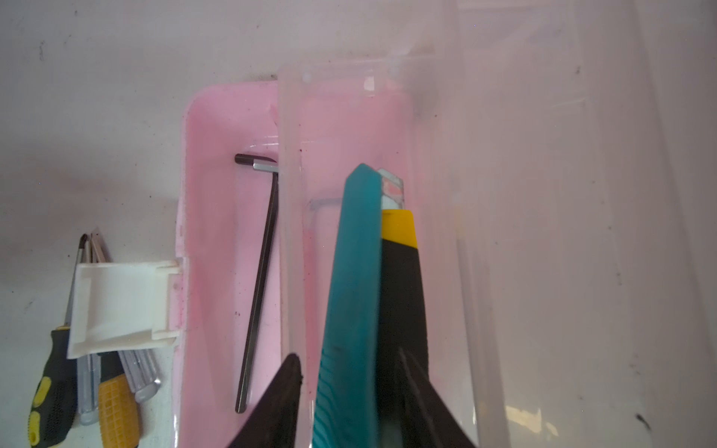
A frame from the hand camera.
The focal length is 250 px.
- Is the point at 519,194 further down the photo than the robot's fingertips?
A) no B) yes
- A) no
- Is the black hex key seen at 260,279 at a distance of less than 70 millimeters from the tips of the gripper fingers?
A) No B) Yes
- A) No
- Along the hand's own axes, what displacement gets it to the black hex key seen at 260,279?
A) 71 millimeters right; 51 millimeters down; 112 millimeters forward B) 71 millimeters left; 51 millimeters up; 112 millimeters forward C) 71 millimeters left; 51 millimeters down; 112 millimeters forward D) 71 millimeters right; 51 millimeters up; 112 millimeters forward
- C) 71 millimeters left; 51 millimeters down; 112 millimeters forward
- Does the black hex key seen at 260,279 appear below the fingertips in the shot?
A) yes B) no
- B) no
